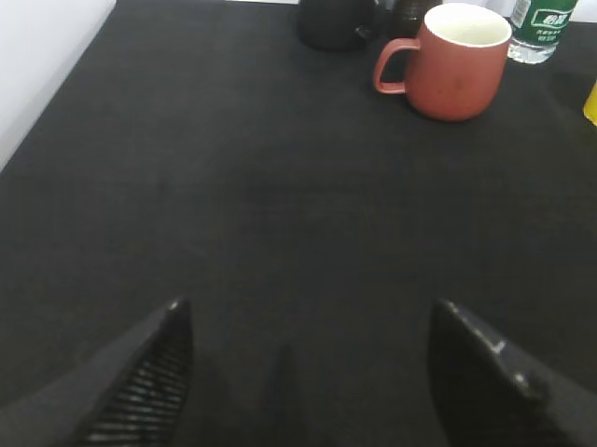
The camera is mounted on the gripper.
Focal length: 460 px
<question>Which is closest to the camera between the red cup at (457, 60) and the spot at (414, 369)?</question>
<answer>spot at (414, 369)</answer>
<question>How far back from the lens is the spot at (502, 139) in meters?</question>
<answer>0.444</answer>
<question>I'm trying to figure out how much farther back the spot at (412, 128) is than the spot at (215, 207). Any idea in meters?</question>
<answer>0.075</answer>
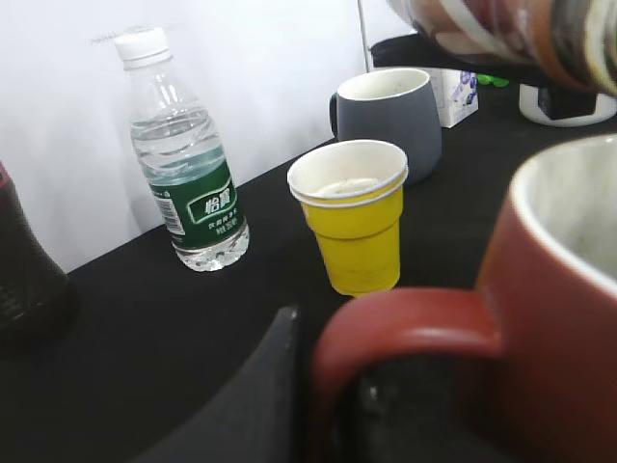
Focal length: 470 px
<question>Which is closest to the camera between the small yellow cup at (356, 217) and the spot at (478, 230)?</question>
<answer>small yellow cup at (356, 217)</answer>
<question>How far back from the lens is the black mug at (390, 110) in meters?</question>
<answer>0.393</answer>
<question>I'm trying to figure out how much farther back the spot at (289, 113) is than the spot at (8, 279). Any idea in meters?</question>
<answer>0.207</answer>
